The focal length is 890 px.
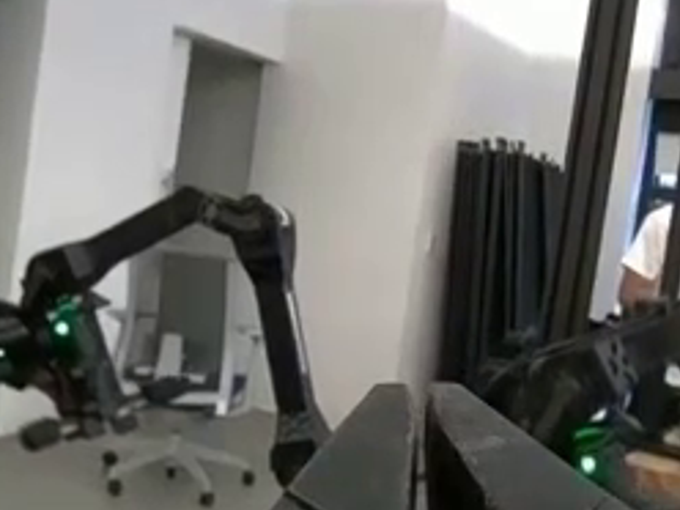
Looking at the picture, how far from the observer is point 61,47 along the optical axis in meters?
3.979

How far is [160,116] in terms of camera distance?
4.421m

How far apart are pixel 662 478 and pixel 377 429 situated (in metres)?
1.852

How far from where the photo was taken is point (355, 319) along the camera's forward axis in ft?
15.608

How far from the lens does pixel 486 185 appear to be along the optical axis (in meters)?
4.896

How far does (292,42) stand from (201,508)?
2640 millimetres

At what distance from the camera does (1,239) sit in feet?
12.912

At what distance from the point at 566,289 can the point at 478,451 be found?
0.762 meters

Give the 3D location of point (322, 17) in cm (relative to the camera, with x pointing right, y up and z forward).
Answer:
(-9.6, 129.4, 491.1)

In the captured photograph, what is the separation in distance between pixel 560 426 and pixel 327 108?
14.095 feet

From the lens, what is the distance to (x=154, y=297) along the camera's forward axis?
12.336ft

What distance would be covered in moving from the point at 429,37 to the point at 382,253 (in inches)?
44.86

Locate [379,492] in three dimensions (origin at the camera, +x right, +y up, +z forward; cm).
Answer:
(0.3, -2.0, 7.5)

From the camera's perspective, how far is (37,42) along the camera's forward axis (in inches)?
153.52

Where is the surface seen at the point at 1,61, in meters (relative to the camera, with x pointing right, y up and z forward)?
(-1.483, 0.846, 3.943)

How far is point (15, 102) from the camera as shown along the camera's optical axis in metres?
3.926

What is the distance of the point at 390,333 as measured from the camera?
4.660 metres
